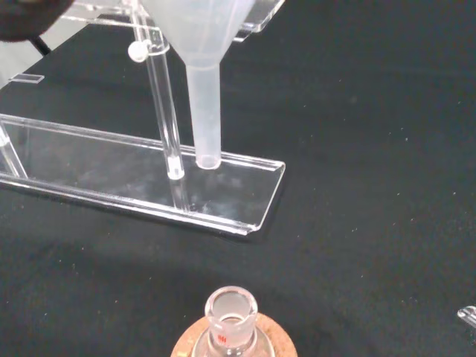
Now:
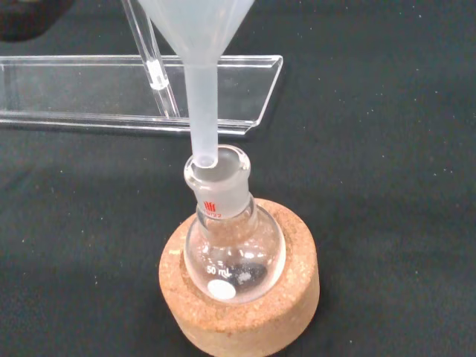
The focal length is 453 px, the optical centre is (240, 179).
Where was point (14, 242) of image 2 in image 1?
[37, 314]
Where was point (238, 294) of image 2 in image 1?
out of view
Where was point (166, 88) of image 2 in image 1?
[181, 180]
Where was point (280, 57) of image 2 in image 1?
[283, 164]
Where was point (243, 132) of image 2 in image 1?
[245, 233]
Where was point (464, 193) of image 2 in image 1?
[424, 323]
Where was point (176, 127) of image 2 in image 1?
[188, 219]
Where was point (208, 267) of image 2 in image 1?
out of view
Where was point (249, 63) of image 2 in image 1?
[255, 164]
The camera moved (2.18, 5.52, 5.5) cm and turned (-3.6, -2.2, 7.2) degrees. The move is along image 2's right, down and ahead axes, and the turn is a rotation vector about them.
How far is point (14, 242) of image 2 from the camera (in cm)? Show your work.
In image 1: (37, 314)
Lens distortion: small
Corrected for the turn = (37, 314) rotated by (3.6, 2.2, -7.2) degrees = (77, 304)
Shift in x = 77 - 14 = 63 px
Pixels from centre = 77 - 240 = -163 px
Depth = (focal length * move right - pixels from centre * move ahead) / shift = (453 * 2.18 - (-163) * 5.5) / 63 = (987.54 - (-896.5)) / 63 = 1884.04 / 63 = 29.9 cm
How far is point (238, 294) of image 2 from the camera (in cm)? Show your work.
In image 1: out of view, so can't triangulate
Estimated depth ~ 20.0 cm
